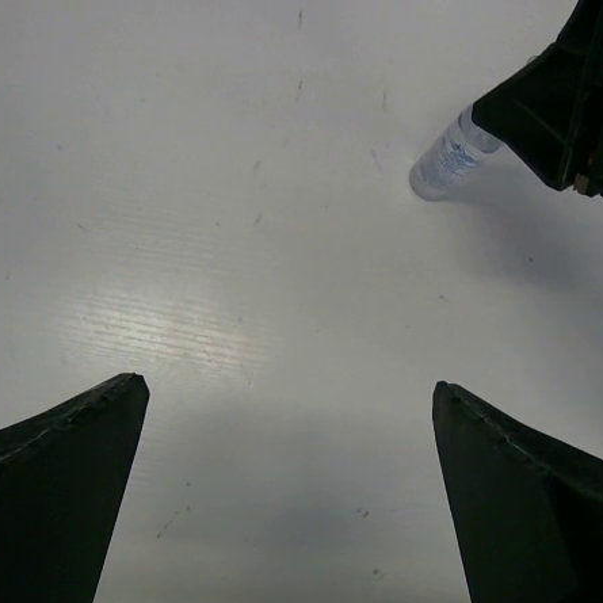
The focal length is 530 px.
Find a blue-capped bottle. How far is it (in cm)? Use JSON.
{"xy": [446, 156], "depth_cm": 34.7}
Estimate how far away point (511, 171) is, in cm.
40.4
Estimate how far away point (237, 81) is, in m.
0.38
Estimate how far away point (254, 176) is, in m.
0.37
